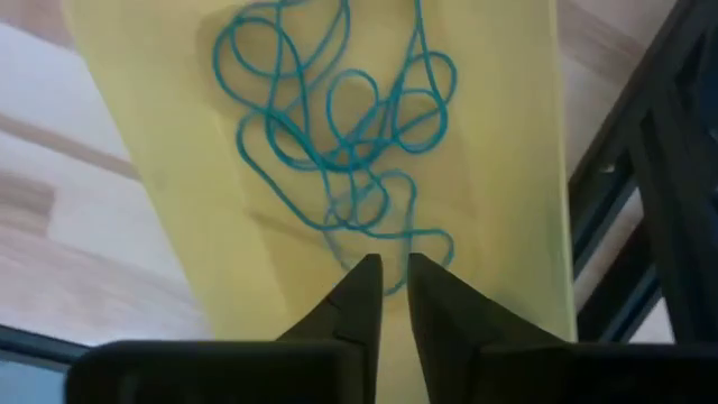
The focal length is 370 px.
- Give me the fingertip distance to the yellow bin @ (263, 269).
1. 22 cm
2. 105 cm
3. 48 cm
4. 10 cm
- 4
